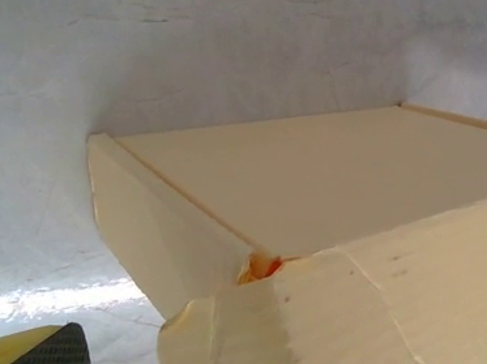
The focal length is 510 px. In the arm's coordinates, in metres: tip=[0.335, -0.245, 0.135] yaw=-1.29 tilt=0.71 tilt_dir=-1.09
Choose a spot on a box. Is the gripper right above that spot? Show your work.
Box: pixel (359, 223)
Going straight down, the gripper lands at: (300, 340)
Gap right in the image ≈ 0.026 m
Gap up in the image ≈ 0.012 m
Image right, in the arm's axes = (cos(yaw), sin(yaw)) = (cos(-1.29), sin(-1.29)) = (0.277, -0.961)
Image up, in the arm's axes = (-sin(yaw), cos(yaw)) = (0.961, 0.277)
Move = gap right × image right + gap up × image up = 0.026 × (0.277, -0.961) + 0.012 × (0.961, 0.277) = (0.019, -0.022) m
Target = tip + move = (0.335, -0.245) + (0.019, -0.022) = (0.354, -0.267) m
Distance to move = √(0.019² + (-0.022)²) = 0.029 m
Lined up (within 0.02 m)? 0.029 ≥ 0.02, so no
